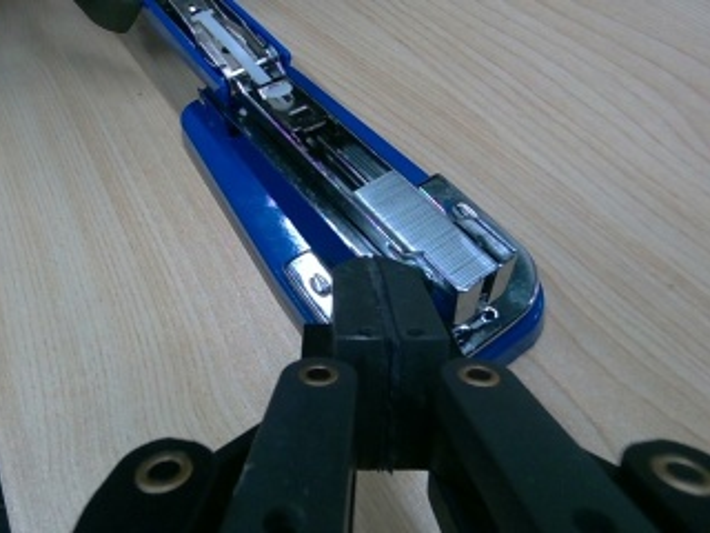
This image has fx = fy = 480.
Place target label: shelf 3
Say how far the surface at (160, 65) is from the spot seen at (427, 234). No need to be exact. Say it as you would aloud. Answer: Seventeen centimetres.
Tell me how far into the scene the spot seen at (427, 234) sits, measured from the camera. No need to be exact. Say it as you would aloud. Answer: Ten centimetres.
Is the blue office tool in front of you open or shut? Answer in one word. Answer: Open
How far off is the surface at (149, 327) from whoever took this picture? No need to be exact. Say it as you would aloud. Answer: Thirteen centimetres.
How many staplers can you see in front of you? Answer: There is one stapler.
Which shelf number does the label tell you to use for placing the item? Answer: Shelf 3
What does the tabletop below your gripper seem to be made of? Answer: It seems to be made of wood or a wood-look laminate.
